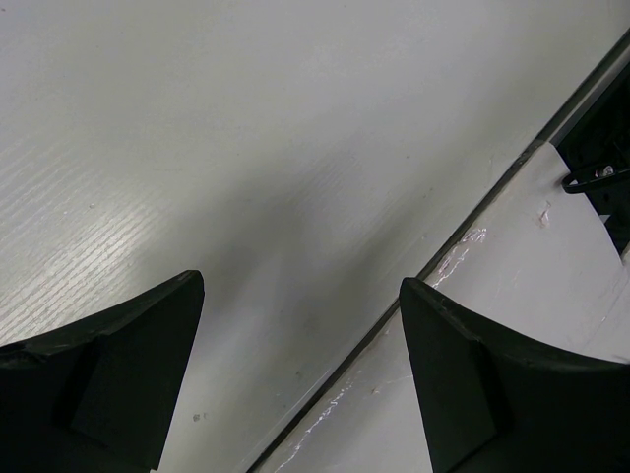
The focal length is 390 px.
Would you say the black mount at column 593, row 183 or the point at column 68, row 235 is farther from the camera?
the black mount at column 593, row 183
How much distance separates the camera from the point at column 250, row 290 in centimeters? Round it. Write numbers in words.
twenty-two centimetres
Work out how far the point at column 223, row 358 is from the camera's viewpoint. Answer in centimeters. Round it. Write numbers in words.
twenty-two centimetres
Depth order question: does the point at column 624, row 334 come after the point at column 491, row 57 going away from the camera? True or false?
true
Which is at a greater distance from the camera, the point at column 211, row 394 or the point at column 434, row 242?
the point at column 434, row 242
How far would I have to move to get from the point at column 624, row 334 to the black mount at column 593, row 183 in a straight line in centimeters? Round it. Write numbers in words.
fourteen centimetres
